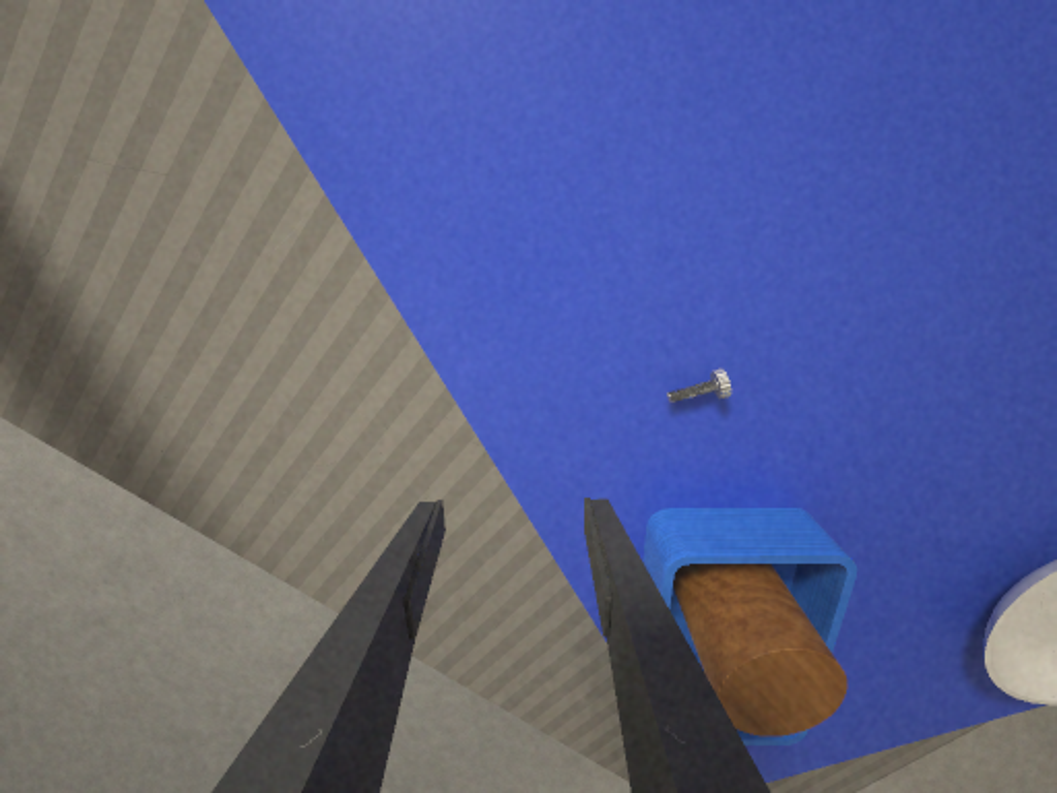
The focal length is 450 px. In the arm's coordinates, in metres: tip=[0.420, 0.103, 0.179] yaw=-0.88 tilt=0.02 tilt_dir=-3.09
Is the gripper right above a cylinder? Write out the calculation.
Cylinder: at (758, 649)
Spot straight below the gripper: (525, 363)
Gap right in the image ≈ 0.099 m
Gap up in the image ≈ -0.106 m
Image right, in the arm's axes = (cos(yaw), sin(yaw)) = (cos(-0.88), sin(-0.88)) = (0.637, -0.771)
Image up, in the arm's axes = (-sin(yaw), cos(yaw)) = (0.771, 0.637)
Move = gap right · image right + gap up · image up = 0.099 · (0.637, -0.771) + (-0.106) · (0.771, 0.637) = (-0.019, -0.144) m
Goal = tip + move = (0.420, 0.103) + (-0.019, -0.144) = (0.401, -0.041) m
Length of the move = √((-0.019)² + (-0.144)²) = 0.145 m
Lined up (within 0.02 m)? 0.145 ≥ 0.02, so no
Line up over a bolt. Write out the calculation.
Bolt: at (711, 385)
Spot straight below the gripper: (525, 363)
Gap right in the image ≈ 0.090 m
Gap up in the image ≈ -0.010 m
Image right, in the arm's axes = (cos(yaw), sin(yaw)) = (cos(-0.88), sin(-0.88)) = (0.637, -0.771)
Image up, in the arm's axes = (-sin(yaw), cos(yaw)) = (0.771, 0.637)
Move = gap right · image right + gap up · image up = 0.090 · (0.637, -0.771) + (-0.010) · (0.771, 0.637) = (0.050, -0.076) m
Goal = tip + move = (0.420, 0.103) + (0.050, -0.076) = (0.470, 0.027) m
Length of the move = √(0.050² + (-0.076)²) = 0.091 m
Lined up before the move (within 0.02 m)? 0.091 ≥ 0.02, so no
